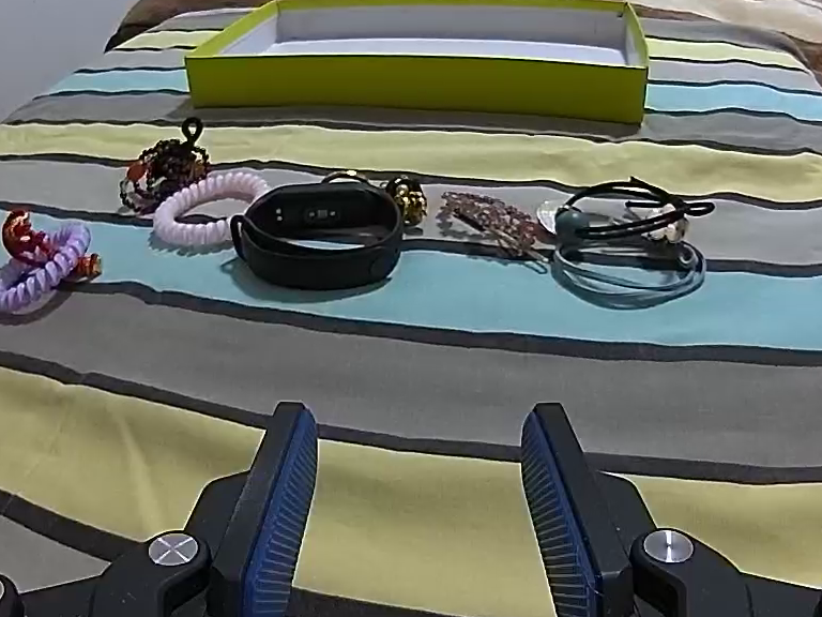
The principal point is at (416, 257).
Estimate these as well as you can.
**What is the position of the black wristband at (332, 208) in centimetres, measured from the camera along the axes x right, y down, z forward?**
(-3.4, -2.1, 26.9)

